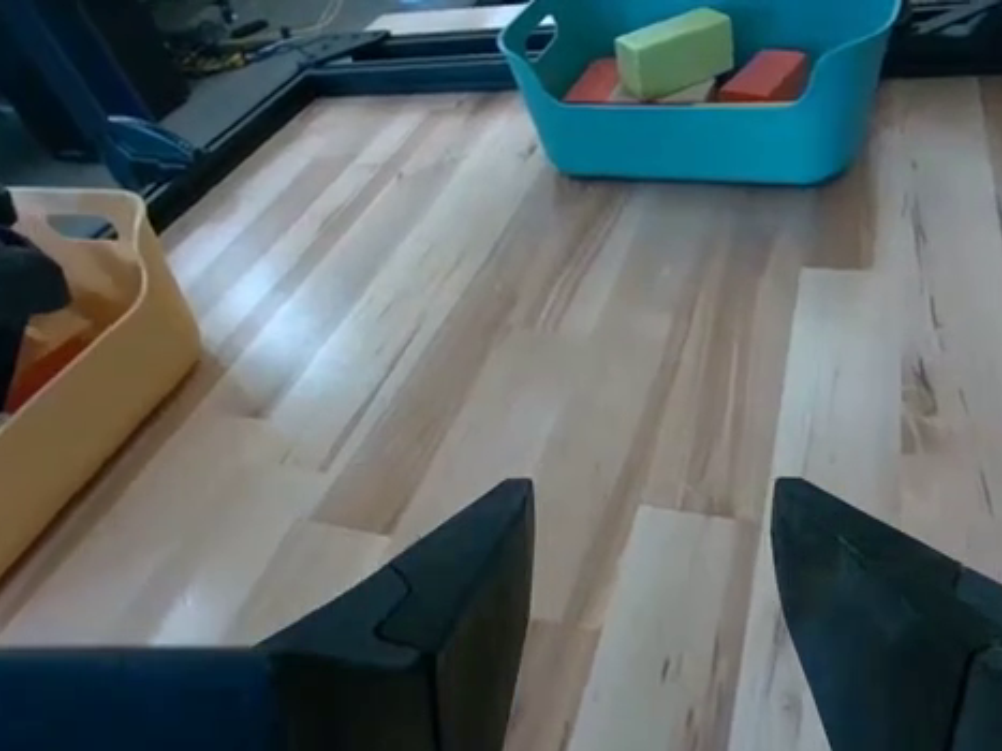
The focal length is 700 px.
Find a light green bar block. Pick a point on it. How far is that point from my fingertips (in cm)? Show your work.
Where the fingertips would meet: pixel (661, 513), depth ≈ 11.0 cm
Light green bar block: pixel (674, 52), depth ≈ 38.8 cm
Ahead = object depth - fingertip depth = 38.8 - 11.0 = 27.8 cm
Right of the fingertips ≈ 3.4 cm
Down from the fingertips ≈ -20.9 cm
Straight-line distance = sqrt(ahead^2 + right^2 + down^2) = sqrt(27.8^2 + 3.4^2 + (-20.9)^2) = 34.9 cm
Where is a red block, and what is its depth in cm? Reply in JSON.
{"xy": [771, 78], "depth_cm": 39.3}
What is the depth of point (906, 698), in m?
0.070
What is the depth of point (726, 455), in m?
0.260
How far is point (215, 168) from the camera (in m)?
0.495
